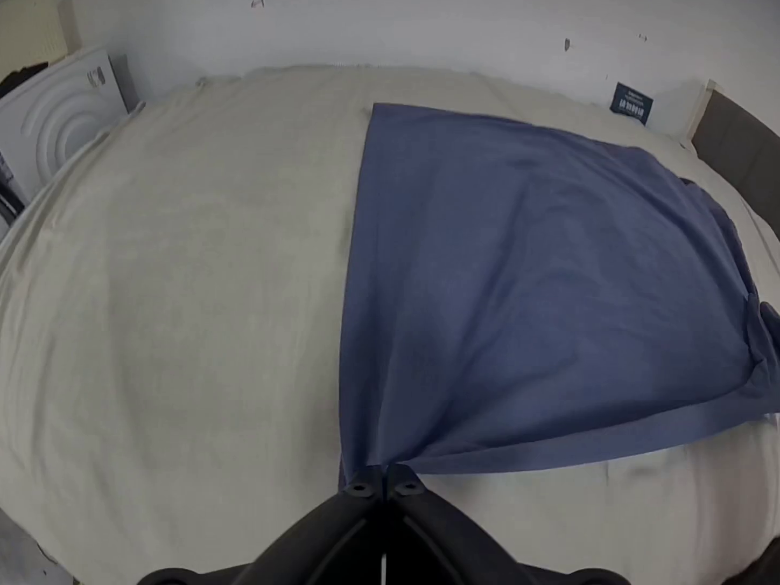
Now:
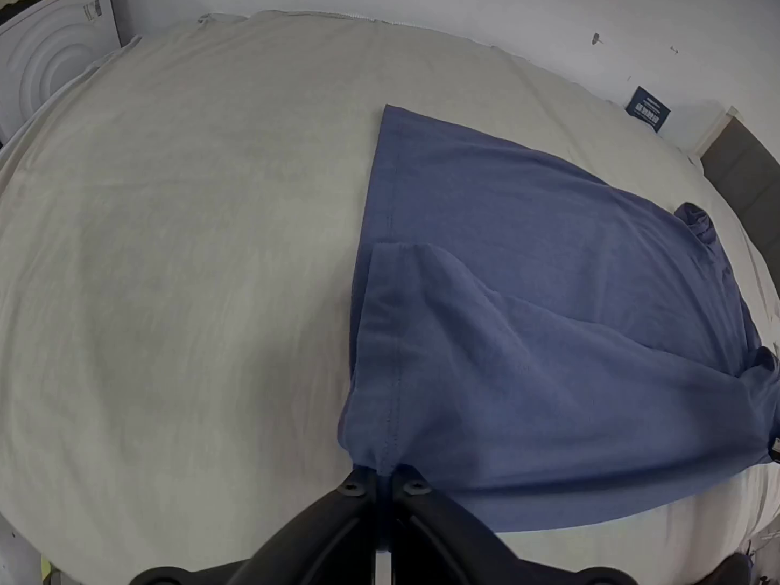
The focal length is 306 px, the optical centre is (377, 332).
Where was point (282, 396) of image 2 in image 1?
[288, 405]
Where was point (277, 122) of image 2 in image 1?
[273, 171]
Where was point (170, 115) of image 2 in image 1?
[179, 172]
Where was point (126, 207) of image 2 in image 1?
[146, 255]
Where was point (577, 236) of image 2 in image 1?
[560, 236]
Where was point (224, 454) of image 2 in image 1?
[237, 460]
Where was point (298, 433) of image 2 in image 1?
[302, 437]
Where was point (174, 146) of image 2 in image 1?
[185, 200]
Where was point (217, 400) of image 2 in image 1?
[231, 412]
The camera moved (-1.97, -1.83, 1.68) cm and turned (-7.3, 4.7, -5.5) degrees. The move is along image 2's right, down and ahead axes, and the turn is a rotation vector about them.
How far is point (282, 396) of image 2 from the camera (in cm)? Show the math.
Same point in image 1: (288, 405)
Lens distortion: small
Corrected for the turn = (288, 405) rotated by (7.3, -4.7, 5.5) degrees = (257, 356)
Shift in y = 356 - 396 = -40 px
Pixels from centre = 356 - 332 = 24 px
Depth = (focal length × move down - pixels from centre × move ahead) / shift = (306 × (-1.83) - 24 × 1.68) / (-40) = (-559.98 - 40.32) / (-40) = -600.3 / (-40) = 15.0 cm
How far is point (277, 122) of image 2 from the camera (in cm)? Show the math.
Same point in image 1: (273, 171)
Lens distortion: too large to triangulate
Depth ≈ 23.4 cm
